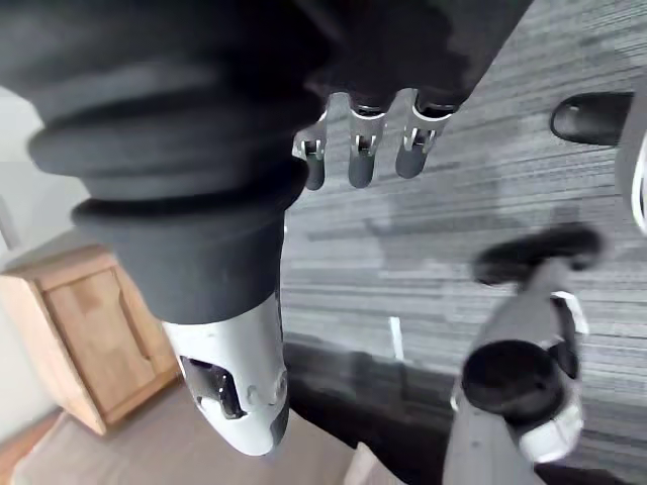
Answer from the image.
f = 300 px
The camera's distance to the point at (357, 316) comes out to 761 mm.
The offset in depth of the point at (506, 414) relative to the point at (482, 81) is -223 mm.
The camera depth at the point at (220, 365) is 77 mm.
